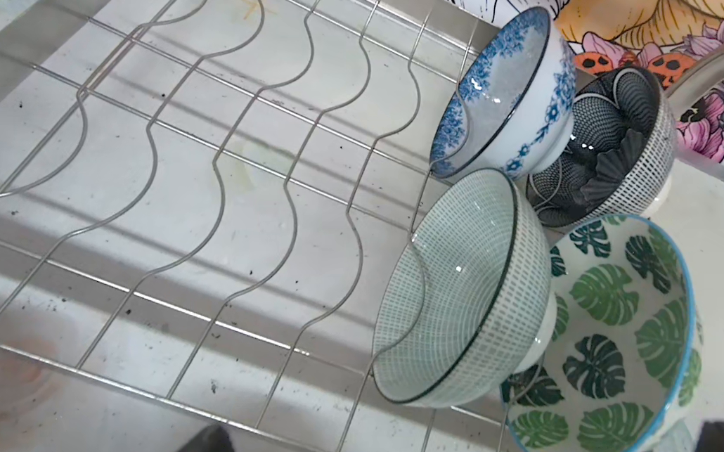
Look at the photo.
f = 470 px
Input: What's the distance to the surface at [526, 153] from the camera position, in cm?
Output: Roughly 24.8 cm.
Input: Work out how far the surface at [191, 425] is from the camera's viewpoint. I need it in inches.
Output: About 10.6 in from the camera.
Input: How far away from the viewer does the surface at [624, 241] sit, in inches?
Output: Roughly 9.3 in from the viewpoint.
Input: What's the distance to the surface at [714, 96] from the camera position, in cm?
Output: It's about 38.7 cm away.
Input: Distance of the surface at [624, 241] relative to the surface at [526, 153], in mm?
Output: 70 mm or so.
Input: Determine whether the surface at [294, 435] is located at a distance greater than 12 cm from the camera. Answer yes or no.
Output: Yes
